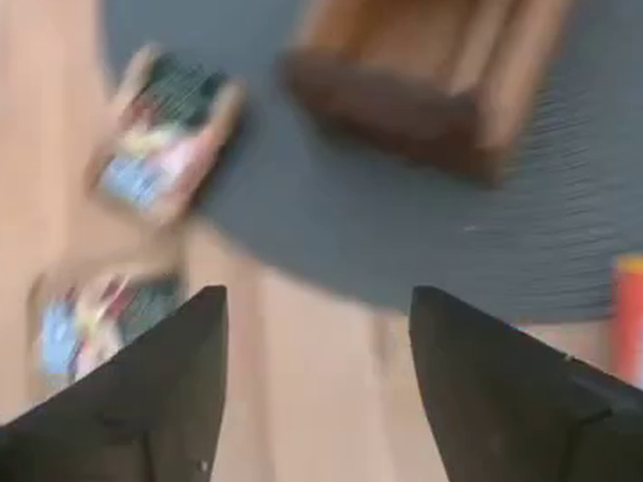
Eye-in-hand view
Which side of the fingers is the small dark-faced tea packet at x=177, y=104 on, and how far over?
5.3 cm left
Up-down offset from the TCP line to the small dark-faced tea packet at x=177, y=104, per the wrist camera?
0.9 cm up
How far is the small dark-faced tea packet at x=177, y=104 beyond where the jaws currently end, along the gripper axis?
~16.7 cm
